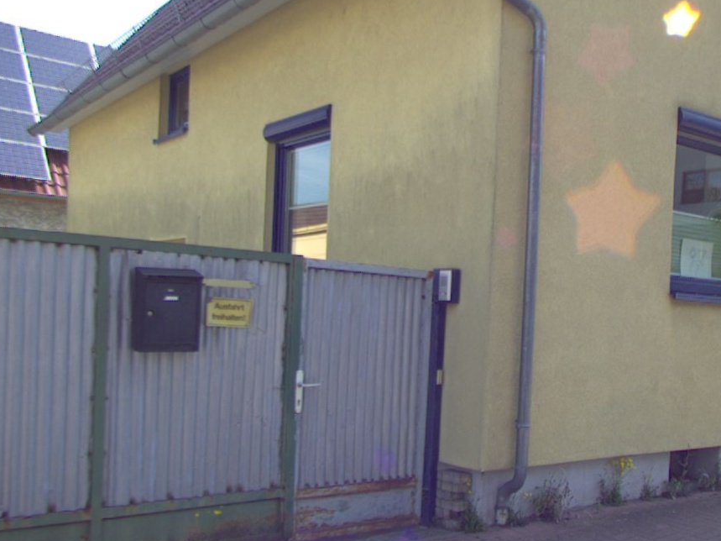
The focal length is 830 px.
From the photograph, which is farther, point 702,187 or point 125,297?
point 702,187

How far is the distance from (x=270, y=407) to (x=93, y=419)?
3.23 feet

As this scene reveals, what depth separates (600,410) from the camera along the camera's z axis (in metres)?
5.63

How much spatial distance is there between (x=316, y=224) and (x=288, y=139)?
74 cm

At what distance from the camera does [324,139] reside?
561cm

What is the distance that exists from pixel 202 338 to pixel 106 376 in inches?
21.3

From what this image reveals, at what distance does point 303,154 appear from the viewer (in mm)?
5834

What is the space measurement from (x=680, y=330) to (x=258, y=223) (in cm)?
326

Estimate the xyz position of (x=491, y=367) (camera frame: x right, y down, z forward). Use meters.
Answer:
(0.82, 0.58, 5.12)

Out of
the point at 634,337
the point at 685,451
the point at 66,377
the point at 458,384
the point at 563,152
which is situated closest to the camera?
the point at 66,377

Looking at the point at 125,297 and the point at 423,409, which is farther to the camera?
the point at 423,409

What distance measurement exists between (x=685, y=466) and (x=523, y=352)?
2.06 meters

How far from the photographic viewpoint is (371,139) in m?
5.17

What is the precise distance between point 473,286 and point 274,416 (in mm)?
1402

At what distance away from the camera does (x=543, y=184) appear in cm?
538

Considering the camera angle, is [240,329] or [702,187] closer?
[240,329]

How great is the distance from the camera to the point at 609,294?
572 centimetres

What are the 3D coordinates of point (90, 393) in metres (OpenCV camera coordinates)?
(-1.30, 0.58, 4.16)

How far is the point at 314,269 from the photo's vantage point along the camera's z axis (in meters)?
4.90

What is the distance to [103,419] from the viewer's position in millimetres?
4219

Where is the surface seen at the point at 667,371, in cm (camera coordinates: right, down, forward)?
(230, 72, 603)

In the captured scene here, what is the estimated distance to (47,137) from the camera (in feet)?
37.1

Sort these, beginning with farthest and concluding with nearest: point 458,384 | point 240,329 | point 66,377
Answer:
1. point 458,384
2. point 240,329
3. point 66,377
